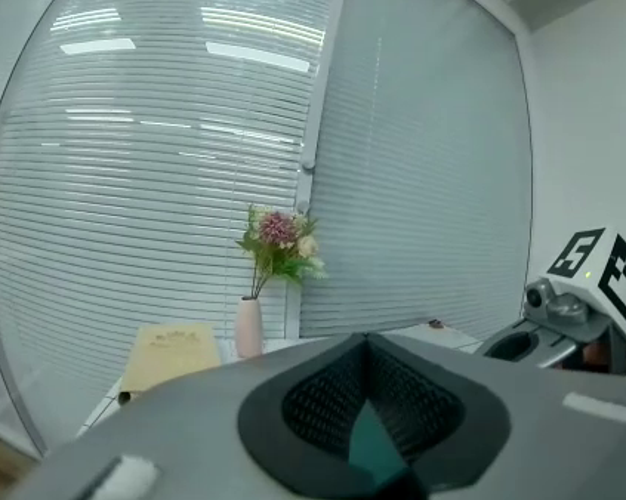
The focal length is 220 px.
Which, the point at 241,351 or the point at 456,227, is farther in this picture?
the point at 456,227

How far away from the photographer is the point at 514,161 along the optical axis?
702 millimetres

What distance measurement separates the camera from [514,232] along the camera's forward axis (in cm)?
73.6

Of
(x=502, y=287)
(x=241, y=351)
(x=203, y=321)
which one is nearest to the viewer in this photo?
(x=241, y=351)

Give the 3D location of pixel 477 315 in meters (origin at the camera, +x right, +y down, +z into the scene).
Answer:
(0.643, 0.287, 0.729)

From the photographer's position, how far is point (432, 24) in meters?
0.560

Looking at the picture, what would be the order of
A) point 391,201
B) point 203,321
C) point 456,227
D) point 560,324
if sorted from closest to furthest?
point 560,324, point 203,321, point 391,201, point 456,227

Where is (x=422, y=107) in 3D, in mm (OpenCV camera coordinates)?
(344, -481, 592)

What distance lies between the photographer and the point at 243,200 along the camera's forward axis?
0.538 meters

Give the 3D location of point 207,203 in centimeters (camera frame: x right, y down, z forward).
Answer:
(-25.2, -10.5, 52.5)

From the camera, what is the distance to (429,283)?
2.172 ft

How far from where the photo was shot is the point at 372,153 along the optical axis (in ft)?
1.906

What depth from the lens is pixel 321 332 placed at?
611mm

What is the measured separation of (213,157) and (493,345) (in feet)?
2.048

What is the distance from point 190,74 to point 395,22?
28.25 inches

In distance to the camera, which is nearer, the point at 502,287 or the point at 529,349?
the point at 529,349

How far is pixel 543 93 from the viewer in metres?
0.697

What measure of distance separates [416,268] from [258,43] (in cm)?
81.9

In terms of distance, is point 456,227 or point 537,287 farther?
point 456,227

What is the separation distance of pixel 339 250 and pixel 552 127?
145.9 cm

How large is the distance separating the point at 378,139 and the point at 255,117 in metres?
0.343

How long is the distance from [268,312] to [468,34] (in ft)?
4.625

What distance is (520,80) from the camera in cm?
68.0
